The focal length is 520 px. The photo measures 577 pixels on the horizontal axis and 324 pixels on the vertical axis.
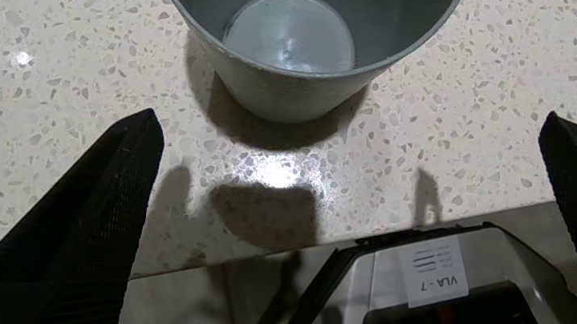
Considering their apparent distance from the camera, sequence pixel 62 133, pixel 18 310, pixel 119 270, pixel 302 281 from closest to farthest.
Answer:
pixel 18 310 < pixel 119 270 < pixel 62 133 < pixel 302 281

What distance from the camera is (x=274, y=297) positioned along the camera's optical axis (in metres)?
1.040

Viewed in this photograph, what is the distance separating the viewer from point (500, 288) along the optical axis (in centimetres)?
84.0

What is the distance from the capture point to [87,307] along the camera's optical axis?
0.299 feet

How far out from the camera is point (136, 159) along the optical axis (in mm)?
113

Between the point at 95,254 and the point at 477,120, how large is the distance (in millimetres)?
181

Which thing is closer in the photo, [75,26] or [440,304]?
[75,26]

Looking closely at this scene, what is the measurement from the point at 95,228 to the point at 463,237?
805 mm

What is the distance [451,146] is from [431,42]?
0.048m

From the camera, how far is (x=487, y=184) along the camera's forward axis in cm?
22.3

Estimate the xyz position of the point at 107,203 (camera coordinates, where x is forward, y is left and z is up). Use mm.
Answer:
(99, 34, -8)

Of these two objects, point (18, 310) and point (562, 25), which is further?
point (562, 25)

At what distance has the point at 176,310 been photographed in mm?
1026

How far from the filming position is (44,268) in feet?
0.300

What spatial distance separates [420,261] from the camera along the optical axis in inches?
32.48

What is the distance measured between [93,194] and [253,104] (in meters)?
0.096

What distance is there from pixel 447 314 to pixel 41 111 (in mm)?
755

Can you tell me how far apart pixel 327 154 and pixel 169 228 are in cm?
7.2

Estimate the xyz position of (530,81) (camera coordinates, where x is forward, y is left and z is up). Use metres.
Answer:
(0.230, -0.109, 0.037)

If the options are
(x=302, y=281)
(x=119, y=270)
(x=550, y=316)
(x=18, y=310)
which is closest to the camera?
(x=18, y=310)

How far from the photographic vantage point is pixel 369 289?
0.823 metres

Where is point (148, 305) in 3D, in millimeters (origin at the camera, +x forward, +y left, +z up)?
(1022, 271, -278)

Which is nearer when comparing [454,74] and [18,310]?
[18,310]
